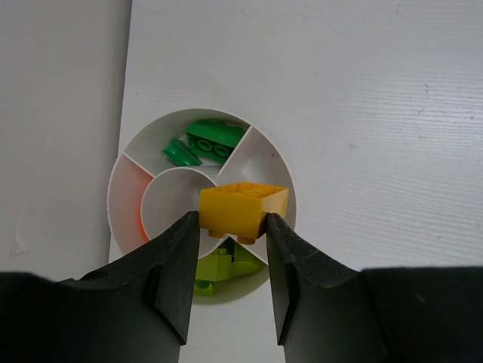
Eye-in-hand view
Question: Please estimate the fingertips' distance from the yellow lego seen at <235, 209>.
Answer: 0.2 inches

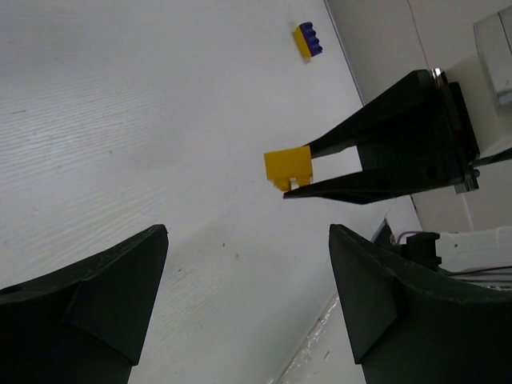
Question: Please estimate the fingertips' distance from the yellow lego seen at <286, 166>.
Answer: 3.2 inches

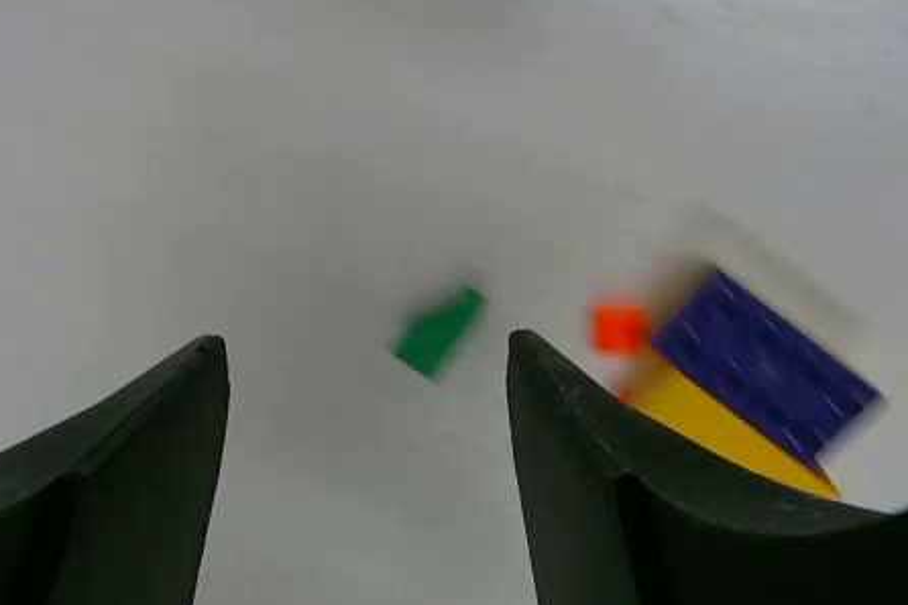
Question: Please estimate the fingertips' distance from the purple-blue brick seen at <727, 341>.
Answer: 5.6 inches

